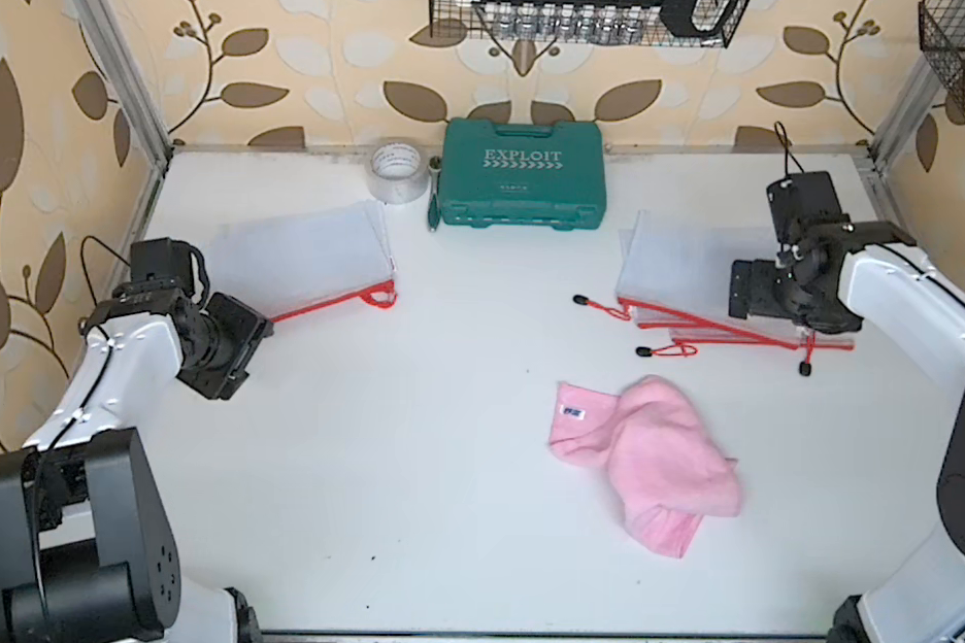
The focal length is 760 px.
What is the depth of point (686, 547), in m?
0.841
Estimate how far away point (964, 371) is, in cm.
51.3
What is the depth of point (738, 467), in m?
0.896
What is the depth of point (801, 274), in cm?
69.7
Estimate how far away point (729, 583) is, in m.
0.831
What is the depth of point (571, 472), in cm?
89.9
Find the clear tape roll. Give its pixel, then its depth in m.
(398, 172), 1.192 m
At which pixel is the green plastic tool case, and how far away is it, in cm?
(550, 175), 114.9 cm
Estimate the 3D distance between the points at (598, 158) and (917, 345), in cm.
66.1
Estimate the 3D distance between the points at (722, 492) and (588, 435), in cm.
16.5
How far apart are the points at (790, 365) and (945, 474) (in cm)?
47.6
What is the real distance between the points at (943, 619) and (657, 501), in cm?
28.8
